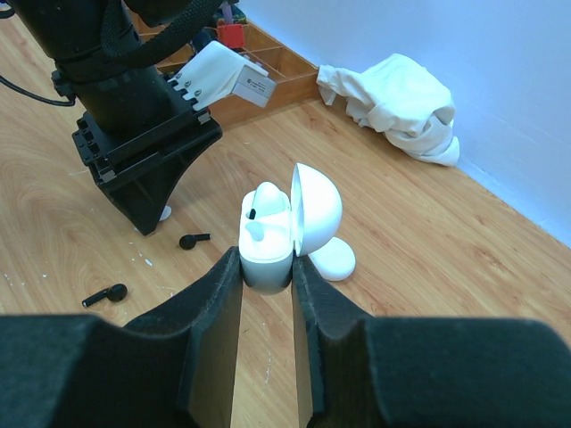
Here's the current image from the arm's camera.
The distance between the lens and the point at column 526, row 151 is 52 centimetres.
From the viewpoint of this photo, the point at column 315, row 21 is 70 centimetres away.
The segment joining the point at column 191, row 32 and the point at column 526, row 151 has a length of 54 centimetres.
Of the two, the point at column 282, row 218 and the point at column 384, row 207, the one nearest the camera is the point at column 282, row 218.
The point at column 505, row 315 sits 38 centimetres from the camera.
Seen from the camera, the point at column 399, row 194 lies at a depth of 48 centimetres.
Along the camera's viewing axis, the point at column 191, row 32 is 20 centimetres out.
